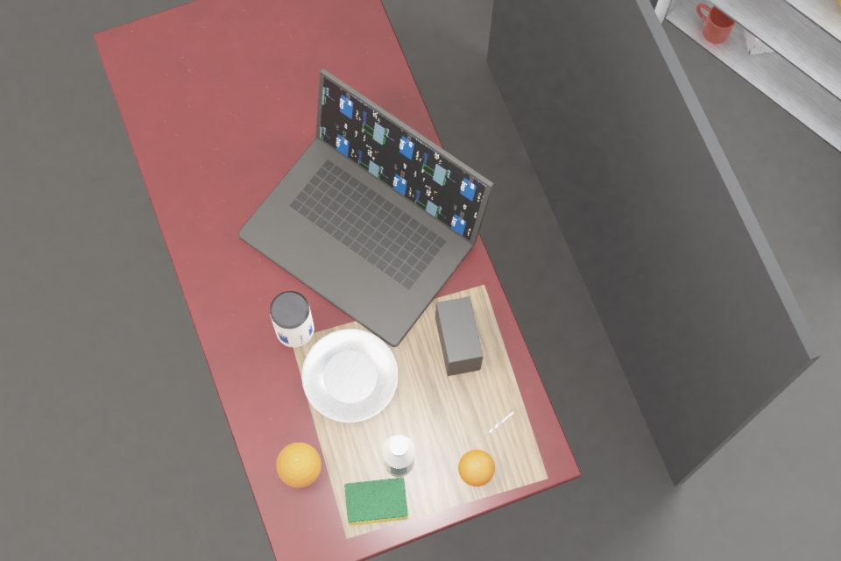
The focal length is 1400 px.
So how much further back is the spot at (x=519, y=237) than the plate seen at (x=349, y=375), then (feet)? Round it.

~3 ft

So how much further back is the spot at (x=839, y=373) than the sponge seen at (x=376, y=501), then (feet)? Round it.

~3 ft

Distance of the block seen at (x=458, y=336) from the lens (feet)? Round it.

~8 ft

